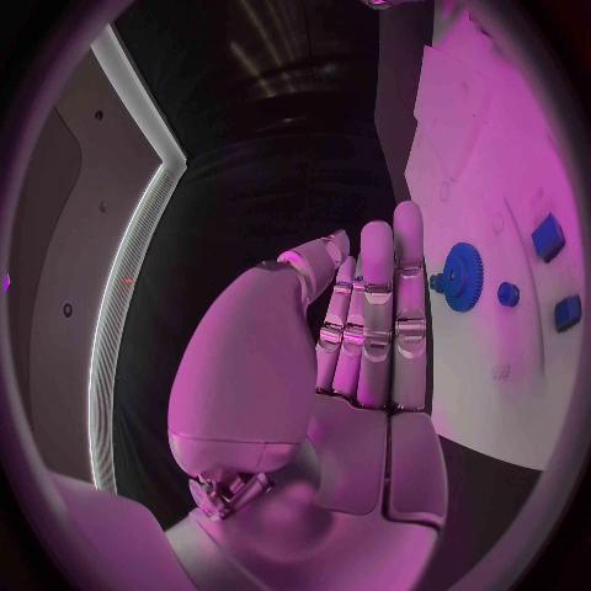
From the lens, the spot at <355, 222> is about 80.5 centimetres away.
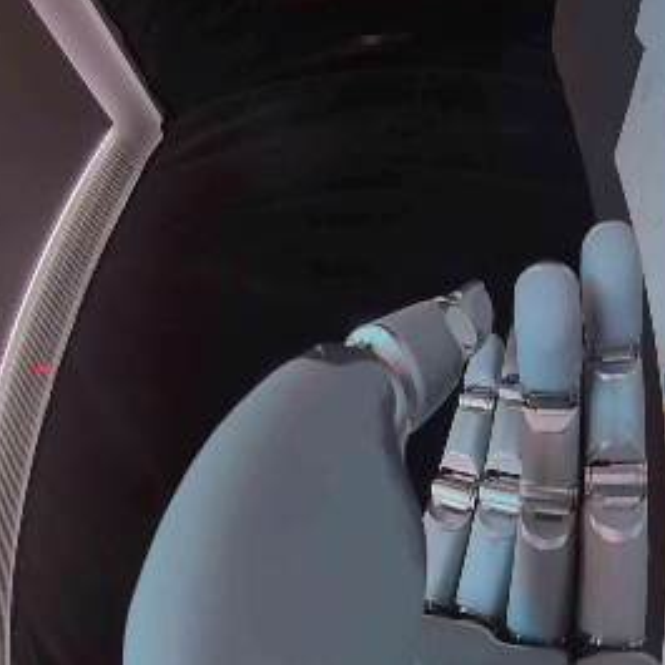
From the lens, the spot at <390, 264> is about 86.8 centimetres away.
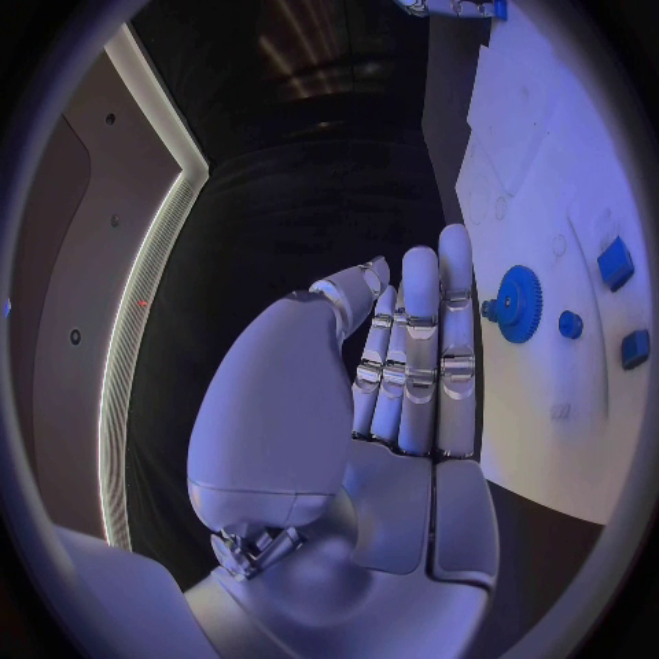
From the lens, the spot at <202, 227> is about 114.3 centimetres away.
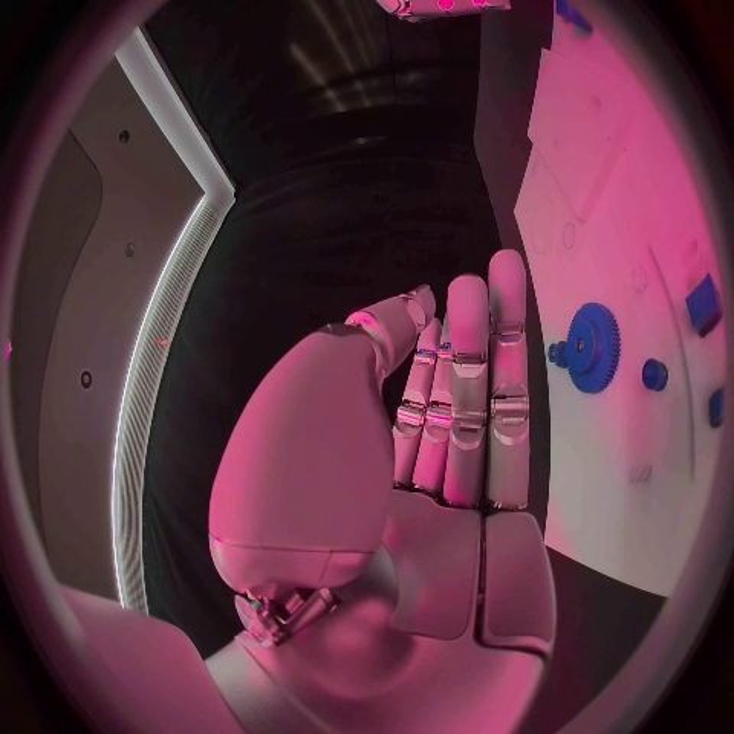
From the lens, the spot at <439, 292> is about 75.5 centimetres away.
